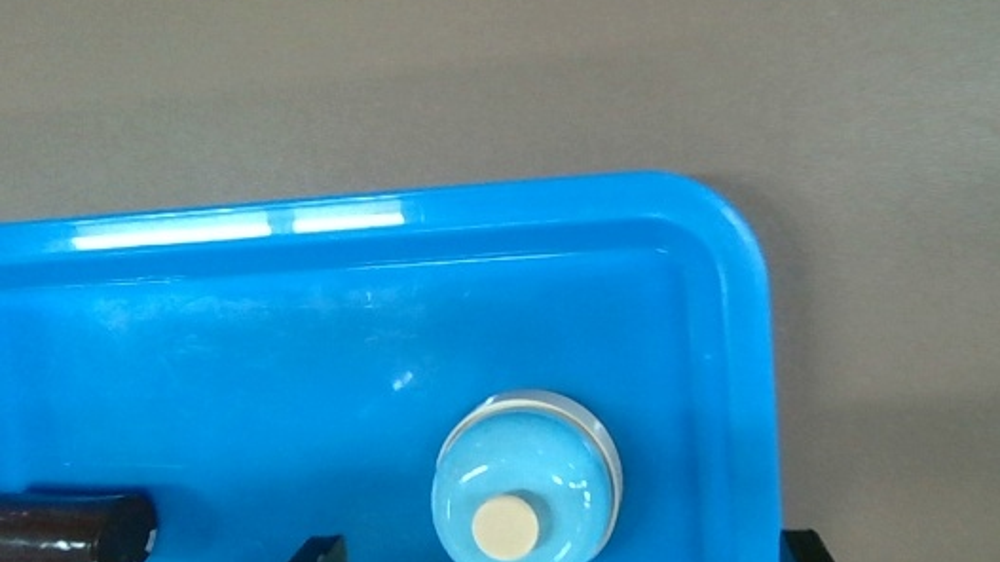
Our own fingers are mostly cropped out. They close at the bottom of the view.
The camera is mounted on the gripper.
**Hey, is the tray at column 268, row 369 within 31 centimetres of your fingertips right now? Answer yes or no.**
Yes

